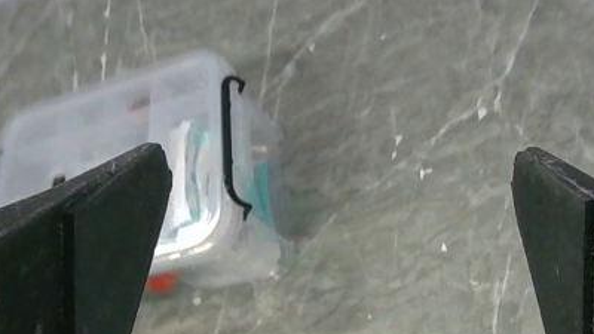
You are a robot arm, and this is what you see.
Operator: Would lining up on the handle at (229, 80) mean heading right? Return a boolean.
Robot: False
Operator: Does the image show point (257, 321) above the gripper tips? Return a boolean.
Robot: False.
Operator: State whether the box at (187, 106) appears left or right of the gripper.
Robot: To reach the box at (187, 106), the hand has to go left.
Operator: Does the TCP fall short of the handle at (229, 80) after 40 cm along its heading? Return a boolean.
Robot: False
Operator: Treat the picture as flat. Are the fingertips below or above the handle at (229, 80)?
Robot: The fingertips appear below the handle at (229, 80) in the picture.
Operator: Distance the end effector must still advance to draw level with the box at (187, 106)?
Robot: Along the tool axis, the box at (187, 106) sits beyond the tool tip by 19.8 cm.
